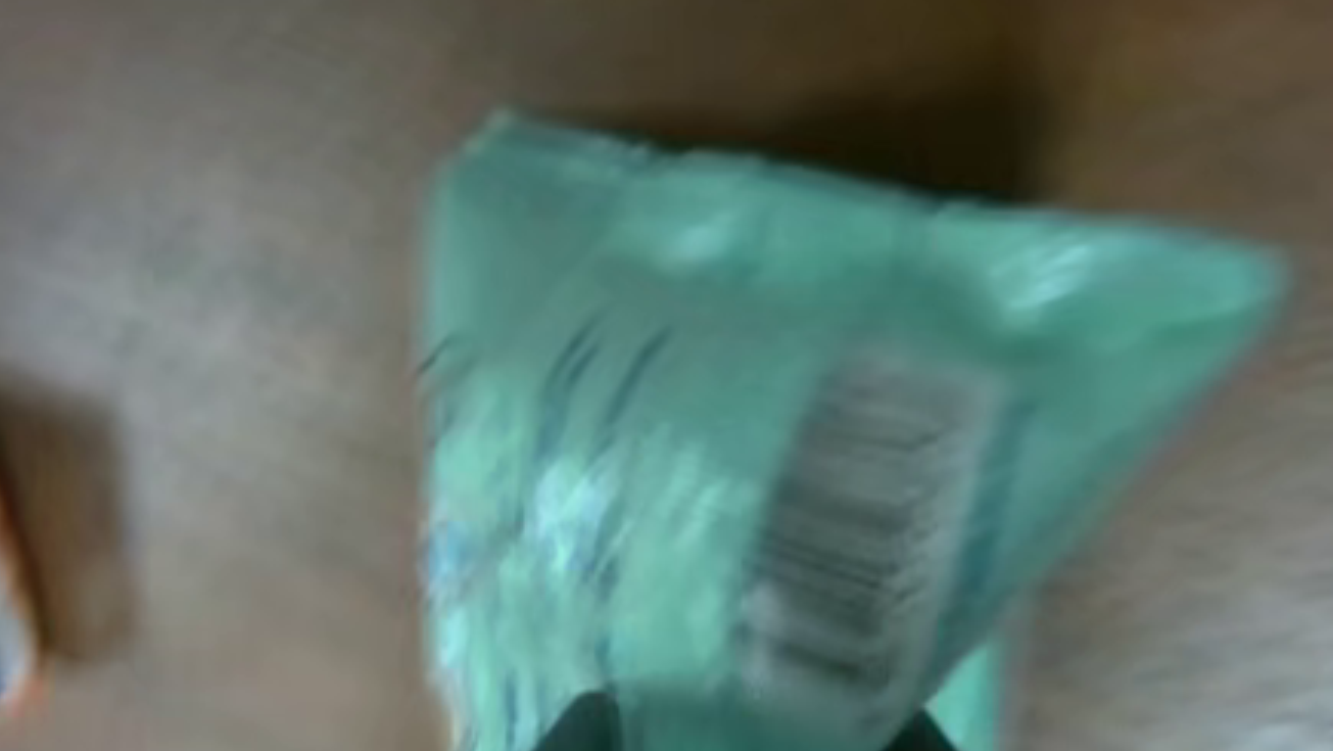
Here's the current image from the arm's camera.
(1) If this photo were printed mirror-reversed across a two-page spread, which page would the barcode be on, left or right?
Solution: left
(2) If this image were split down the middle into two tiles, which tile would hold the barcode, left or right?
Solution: right
